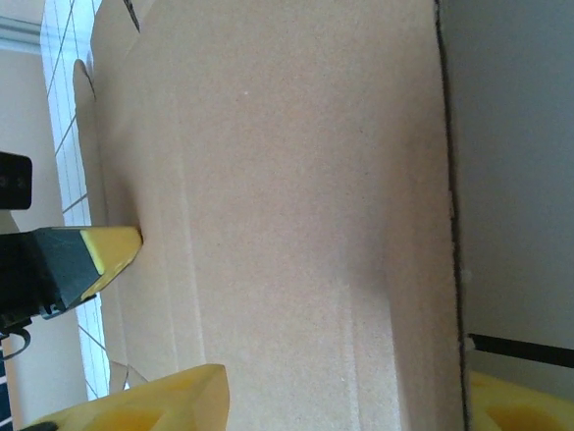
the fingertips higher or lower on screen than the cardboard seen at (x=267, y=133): lower
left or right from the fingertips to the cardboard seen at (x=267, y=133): left
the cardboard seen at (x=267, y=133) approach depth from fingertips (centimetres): 8.0
